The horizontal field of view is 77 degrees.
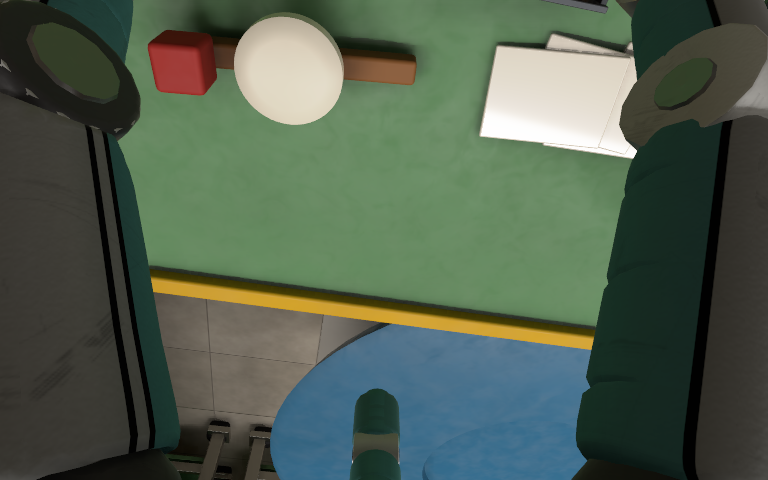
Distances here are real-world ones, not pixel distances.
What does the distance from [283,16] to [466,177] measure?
9.44 inches

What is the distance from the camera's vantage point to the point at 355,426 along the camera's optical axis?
18.5cm

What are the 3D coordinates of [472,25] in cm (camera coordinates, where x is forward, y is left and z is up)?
(41.0, -7.6, 18.3)

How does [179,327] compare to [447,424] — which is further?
[179,327]

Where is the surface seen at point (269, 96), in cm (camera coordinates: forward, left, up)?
(38.7, 9.2, 11.6)

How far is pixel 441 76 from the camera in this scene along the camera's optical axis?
1.436ft

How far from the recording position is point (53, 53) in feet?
0.178

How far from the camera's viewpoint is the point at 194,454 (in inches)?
101.51

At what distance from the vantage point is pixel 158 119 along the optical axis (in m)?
0.468

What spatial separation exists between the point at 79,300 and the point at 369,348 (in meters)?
0.747

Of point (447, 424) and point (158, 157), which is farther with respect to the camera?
point (447, 424)

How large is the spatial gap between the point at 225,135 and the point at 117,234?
458 mm

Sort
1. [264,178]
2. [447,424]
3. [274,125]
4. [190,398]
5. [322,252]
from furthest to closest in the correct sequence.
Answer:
[190,398], [447,424], [322,252], [264,178], [274,125]

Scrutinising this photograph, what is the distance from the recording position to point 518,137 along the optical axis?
46.3cm

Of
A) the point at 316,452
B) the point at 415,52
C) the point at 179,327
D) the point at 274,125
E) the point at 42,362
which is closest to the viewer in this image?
the point at 42,362

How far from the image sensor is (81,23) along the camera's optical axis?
61 millimetres

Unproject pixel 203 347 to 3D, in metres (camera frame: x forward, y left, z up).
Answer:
(2.016, 0.757, -0.451)

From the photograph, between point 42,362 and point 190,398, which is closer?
point 42,362

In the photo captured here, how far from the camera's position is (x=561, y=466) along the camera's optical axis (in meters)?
1.026

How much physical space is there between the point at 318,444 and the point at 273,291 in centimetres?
50.0

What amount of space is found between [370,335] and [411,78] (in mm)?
458

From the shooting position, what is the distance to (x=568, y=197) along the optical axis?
51.8cm

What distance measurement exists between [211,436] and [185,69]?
2.281 m
